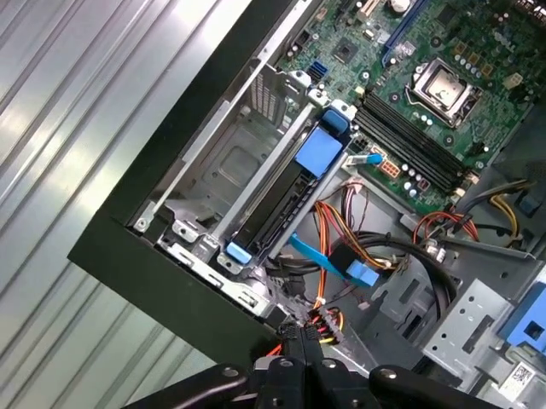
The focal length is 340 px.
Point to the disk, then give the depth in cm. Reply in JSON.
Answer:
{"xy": [278, 205], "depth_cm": 22.3}

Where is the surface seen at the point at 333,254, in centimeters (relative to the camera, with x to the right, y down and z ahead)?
(3.2, 2.4, 18.1)

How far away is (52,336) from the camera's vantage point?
37.5cm

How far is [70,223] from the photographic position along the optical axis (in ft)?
1.219

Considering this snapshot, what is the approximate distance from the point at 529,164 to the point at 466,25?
164 mm

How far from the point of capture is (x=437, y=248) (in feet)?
1.095

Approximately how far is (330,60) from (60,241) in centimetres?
35.5

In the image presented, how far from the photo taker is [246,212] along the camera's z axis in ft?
0.748

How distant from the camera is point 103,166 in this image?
14.57 inches

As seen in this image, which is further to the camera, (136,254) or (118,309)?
(118,309)

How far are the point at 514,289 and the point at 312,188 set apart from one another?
0.157 meters

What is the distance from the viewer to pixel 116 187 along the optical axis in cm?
19.7

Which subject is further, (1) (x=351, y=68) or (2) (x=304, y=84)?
(1) (x=351, y=68)

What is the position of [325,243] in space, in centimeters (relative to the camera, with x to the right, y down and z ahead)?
(4.8, 3.2, 31.1)

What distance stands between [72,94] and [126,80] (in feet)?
0.200

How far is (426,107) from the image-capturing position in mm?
360

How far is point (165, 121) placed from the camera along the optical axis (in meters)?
0.197

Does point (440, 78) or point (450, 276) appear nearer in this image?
point (450, 276)
